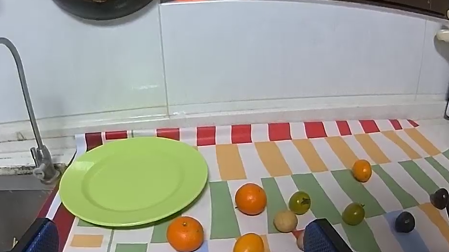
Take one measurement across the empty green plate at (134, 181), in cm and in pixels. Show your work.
True size: about 21.7 cm
Edge pixels: (59, 194), (208, 170)
Apparent size = sqrt((208 - 59)^2 + (194 - 170)^2) = 151 px
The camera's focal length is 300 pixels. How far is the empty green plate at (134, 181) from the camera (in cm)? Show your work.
Depth = focal length * true size / apparent size = 300 * 21.7 / 151 = 43.1 cm
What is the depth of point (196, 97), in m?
0.537
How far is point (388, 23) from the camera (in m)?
0.470
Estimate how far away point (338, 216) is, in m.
0.337
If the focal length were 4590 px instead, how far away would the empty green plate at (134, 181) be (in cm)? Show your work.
Depth = focal length * true size / apparent size = 4590 * 21.7 / 151 = 659.6 cm
